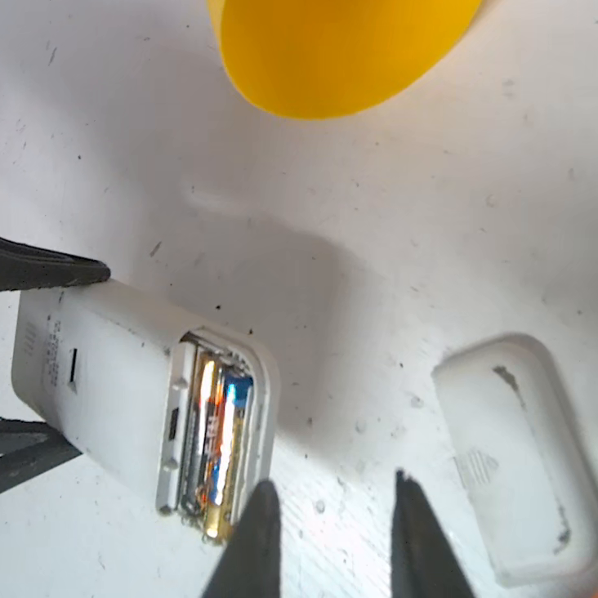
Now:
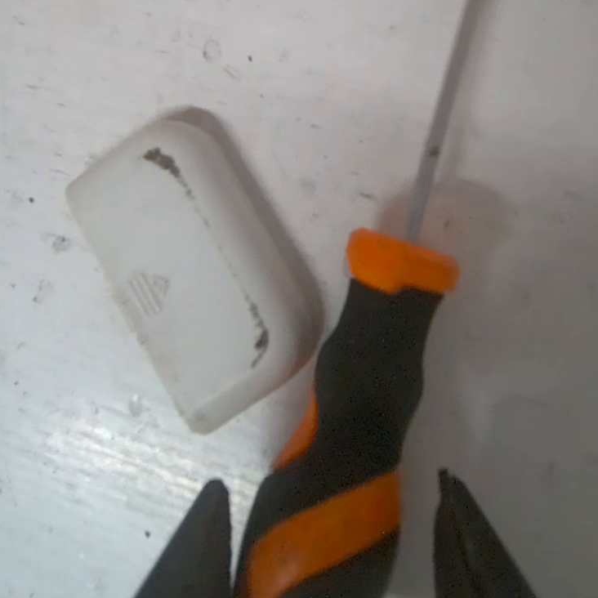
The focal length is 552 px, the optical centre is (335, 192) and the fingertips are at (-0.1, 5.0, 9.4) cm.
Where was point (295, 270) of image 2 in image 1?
[596, 488]
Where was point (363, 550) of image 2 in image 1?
out of view
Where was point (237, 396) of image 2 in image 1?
[538, 571]
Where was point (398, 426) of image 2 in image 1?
out of view
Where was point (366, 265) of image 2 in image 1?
out of view
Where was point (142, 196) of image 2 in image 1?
[487, 396]
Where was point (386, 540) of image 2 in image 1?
out of view
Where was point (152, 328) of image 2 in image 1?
[480, 493]
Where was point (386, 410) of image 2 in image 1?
out of view
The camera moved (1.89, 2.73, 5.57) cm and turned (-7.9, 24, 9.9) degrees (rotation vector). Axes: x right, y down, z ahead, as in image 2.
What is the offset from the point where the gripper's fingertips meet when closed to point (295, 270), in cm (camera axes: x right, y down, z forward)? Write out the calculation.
Same point in image 1: (596, 488)
Lens distortion: small
Without the rotation = (596, 488) rotated by (7.9, -24, -9.9) degrees = (374, 348)
Disparity in x = 374 − 295 = 79 px
Pixels from centre = 374 − 335 = 39 px
Depth = (focal length × move right − pixels from centre × move ahead) ÷ disparity = (552 × 1.89 − 39 × 5.57) ÷ 79 = (1043.28 − 217.23) ÷ 79 = 826.05 ÷ 79 = 10.5 cm
Right of the camera = (x − centre x) × depth ÷ focal length = (295 − 335) × 10.5 ÷ 552 = -0.8 cm
Down from the camera = (y − centre y) × depth ÷ focal length = (270 − 192) × 10.5 ÷ 552 = 1.5 cm
From the fingertips = (right, down, depth) − fingertips = (-0.8, 1.5, 10.5) − (-0.1, 5.0, 9.4) = (-0.7, -3.5, 1.1) cm
Would closing now pinch that exact spot? no
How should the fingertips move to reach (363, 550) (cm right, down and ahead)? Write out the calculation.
Same point in image 1: out of view, so can't triangulate
Depth ≈ 8.4 cm
Right of the camera ≈ 0.4 cm
Down from the camera ≈ 5.1 cm
From the fingertips = (right, down, depth) − fingertips = (0.4, 5.1, 8.4) − (-0.1, 5.0, 9.4) = (0.5, 0.1, -1.0) cm
Would closing now pinch that exact spot? yes
